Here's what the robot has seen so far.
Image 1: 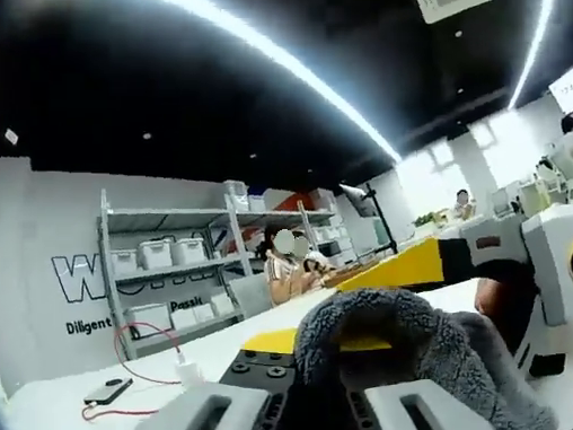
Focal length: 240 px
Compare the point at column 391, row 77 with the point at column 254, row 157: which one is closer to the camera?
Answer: The point at column 391, row 77
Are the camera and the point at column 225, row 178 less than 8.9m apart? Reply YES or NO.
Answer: YES
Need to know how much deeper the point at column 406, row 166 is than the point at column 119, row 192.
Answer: 3.14m
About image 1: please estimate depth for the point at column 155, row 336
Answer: 1.68m
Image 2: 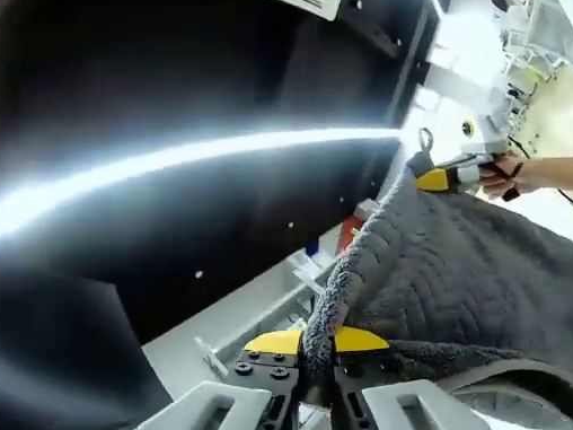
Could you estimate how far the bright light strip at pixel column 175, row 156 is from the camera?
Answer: 1.56m
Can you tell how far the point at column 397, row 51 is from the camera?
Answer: 3.21m
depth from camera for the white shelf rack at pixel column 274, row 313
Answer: 2.60m
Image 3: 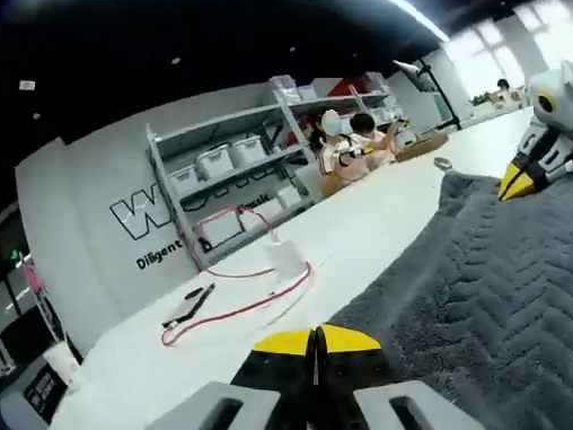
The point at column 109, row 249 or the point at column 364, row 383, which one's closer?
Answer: The point at column 364, row 383
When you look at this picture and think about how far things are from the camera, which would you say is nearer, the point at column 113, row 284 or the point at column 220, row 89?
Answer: The point at column 113, row 284
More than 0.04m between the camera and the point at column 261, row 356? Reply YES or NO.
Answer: YES
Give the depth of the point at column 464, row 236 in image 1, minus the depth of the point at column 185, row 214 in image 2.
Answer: -2.06m
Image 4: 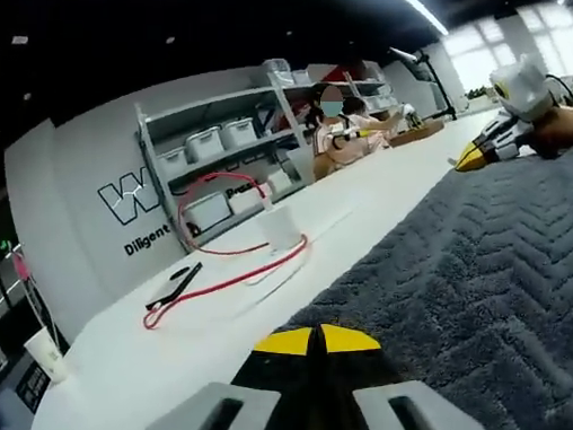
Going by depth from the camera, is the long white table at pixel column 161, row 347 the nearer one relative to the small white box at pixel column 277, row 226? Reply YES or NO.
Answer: YES
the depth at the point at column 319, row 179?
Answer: 1.42m
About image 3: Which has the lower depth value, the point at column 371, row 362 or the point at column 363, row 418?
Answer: The point at column 363, row 418
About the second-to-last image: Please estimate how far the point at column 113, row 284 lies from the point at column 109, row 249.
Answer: 0.32m
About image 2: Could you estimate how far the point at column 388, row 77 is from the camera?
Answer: 3.52m
